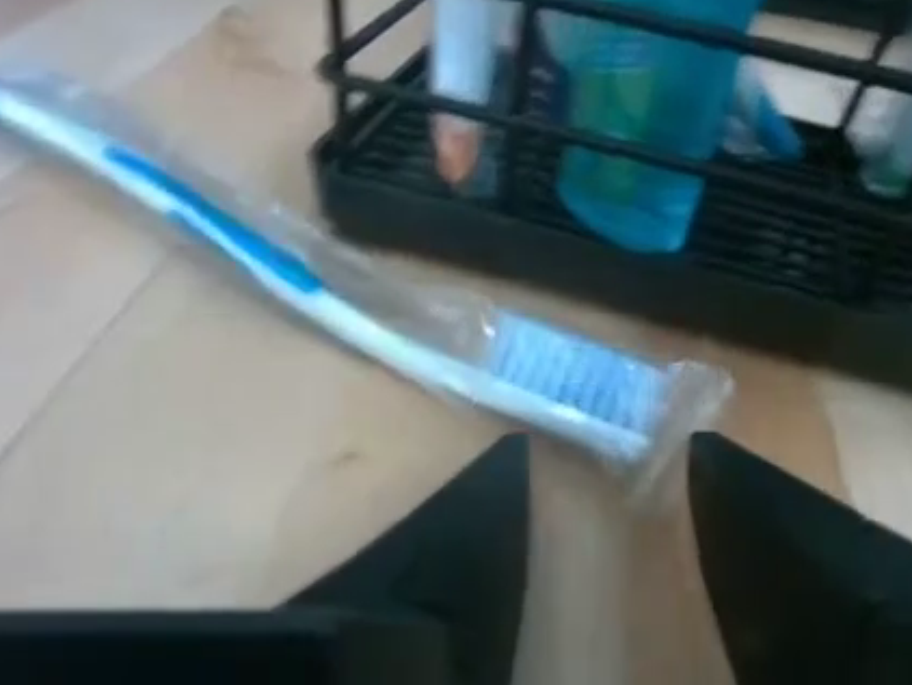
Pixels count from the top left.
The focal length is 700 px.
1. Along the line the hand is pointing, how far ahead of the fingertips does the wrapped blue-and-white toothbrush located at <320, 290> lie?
20 mm
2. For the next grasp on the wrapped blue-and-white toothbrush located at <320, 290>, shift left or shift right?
left
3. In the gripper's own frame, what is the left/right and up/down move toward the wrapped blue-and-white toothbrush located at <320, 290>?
50 mm to the left, then 20 mm up
